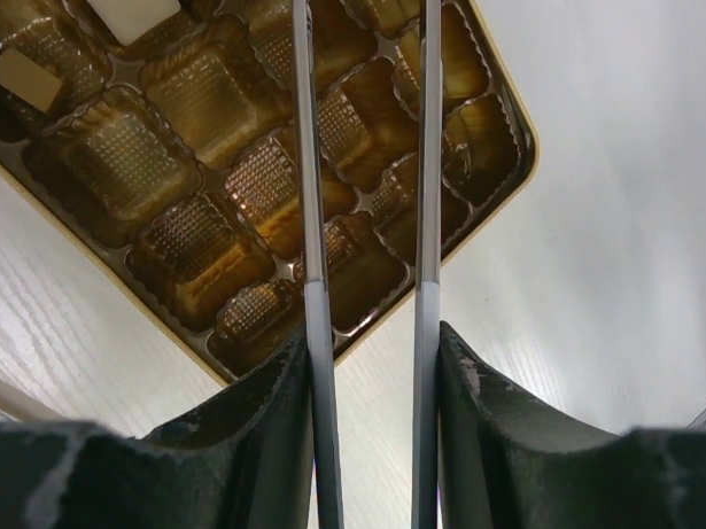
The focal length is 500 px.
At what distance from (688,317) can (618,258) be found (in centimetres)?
11.9

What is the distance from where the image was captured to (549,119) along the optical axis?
0.306 metres

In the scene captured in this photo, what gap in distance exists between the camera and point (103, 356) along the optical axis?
8.93 inches

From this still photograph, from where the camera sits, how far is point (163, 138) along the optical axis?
0.673 ft

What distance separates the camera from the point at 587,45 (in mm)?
307

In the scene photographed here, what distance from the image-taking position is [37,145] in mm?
165

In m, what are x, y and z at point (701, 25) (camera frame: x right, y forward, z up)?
(0.257, 0.349, 0.176)

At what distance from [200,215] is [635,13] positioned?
1.016 feet

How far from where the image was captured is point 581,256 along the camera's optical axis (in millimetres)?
341

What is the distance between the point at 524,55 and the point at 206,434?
0.290m

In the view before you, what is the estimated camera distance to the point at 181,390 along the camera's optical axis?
244 millimetres

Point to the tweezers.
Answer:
(304, 163)

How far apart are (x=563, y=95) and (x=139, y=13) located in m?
0.244

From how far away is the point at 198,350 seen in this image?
18.7cm

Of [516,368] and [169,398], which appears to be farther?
[516,368]

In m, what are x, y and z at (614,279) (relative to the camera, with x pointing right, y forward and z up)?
(0.197, 0.362, -0.011)

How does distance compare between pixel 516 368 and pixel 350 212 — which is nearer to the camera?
pixel 350 212

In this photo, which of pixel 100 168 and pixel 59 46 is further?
pixel 100 168
